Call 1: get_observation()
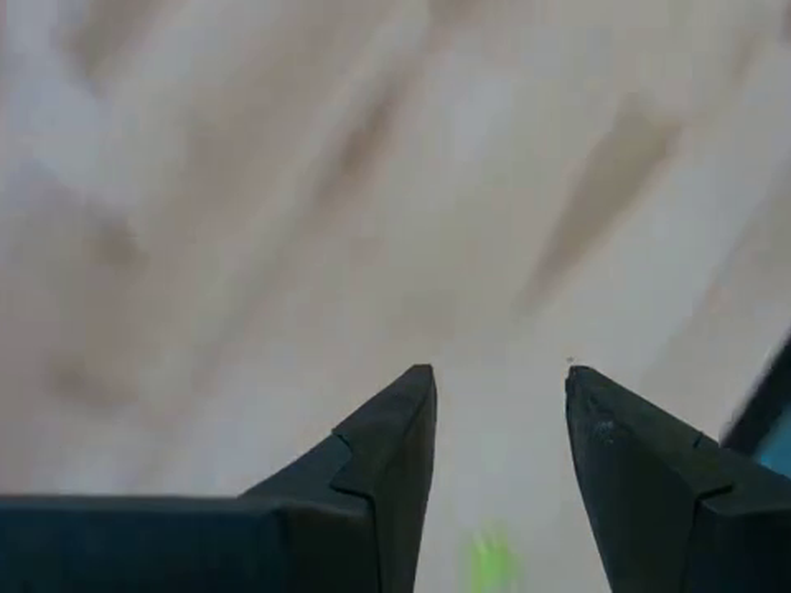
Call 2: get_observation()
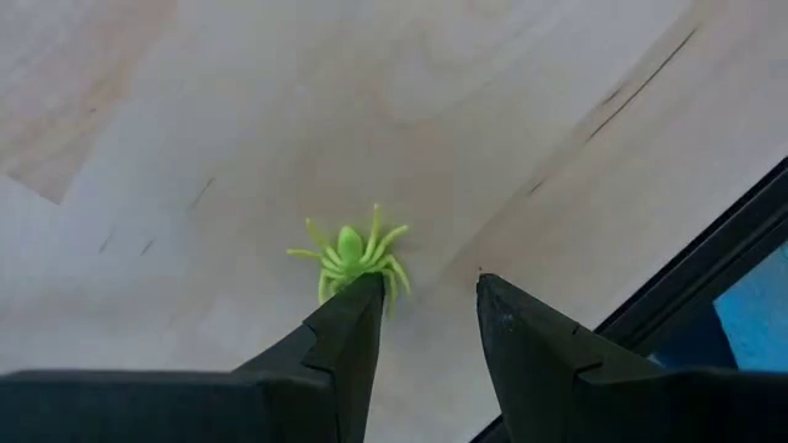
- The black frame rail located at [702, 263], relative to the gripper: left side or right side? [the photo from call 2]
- Right, no doubt.
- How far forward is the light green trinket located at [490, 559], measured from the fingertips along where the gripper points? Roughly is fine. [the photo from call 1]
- 10 centimeters from the fingertips.
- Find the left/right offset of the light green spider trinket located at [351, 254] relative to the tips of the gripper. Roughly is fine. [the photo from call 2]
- 2 centimeters to the left.
